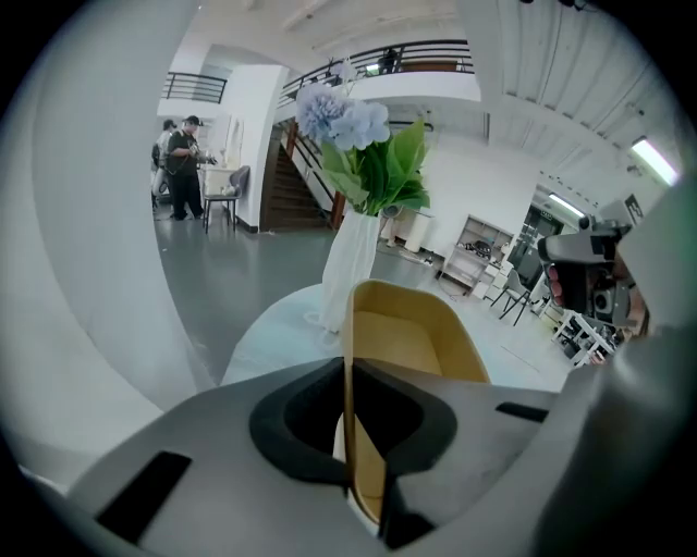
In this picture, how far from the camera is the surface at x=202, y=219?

About 1.92 metres.

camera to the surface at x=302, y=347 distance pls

About 0.26 metres.

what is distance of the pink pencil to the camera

The camera can't see the pink pencil from here.

